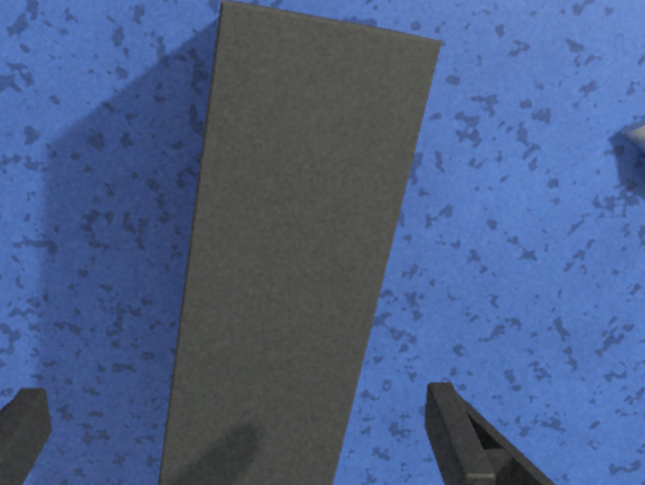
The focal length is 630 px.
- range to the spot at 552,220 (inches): 10.2
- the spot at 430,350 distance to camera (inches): 10.9
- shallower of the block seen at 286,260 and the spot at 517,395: block seen at 286,260
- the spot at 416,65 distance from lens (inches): 6.3
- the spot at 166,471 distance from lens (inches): 7.9
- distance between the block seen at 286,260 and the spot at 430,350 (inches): 4.8
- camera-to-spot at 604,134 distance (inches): 9.8
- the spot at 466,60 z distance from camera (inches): 9.2
